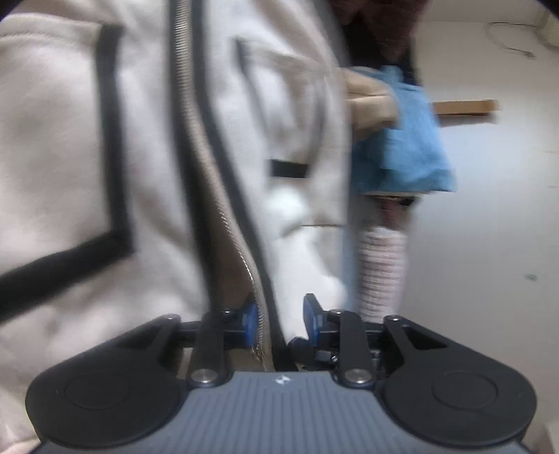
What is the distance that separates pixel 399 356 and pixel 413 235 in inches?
63.95

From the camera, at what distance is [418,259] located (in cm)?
147.1

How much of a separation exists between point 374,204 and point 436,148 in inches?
9.89

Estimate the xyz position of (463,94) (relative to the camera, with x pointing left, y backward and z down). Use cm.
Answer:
(-122.9, -124.9, -97.9)

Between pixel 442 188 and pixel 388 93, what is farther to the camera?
pixel 442 188

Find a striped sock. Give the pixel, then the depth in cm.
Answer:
[382, 272], 48.7 cm

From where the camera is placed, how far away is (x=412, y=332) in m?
0.08

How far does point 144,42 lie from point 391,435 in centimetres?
18.2

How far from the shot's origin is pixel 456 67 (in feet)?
4.05

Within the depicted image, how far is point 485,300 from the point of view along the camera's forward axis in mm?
1233

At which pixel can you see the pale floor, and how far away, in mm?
(489, 244), 1240 mm

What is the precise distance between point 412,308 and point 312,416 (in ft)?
5.57

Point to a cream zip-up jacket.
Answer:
(104, 139)

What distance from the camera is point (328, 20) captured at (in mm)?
467

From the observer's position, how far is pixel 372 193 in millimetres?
484

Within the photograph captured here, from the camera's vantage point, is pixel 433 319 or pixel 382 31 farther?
pixel 433 319

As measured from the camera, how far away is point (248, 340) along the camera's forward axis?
0.09m

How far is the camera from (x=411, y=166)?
46.2 centimetres

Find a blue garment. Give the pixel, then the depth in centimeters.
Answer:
(408, 153), 46.4 centimeters

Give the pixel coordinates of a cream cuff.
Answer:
[370,101]

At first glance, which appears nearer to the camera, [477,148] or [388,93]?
[388,93]

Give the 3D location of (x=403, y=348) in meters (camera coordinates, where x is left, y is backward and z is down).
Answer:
(-0.038, -0.070, 0.035)

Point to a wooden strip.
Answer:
(464, 106)
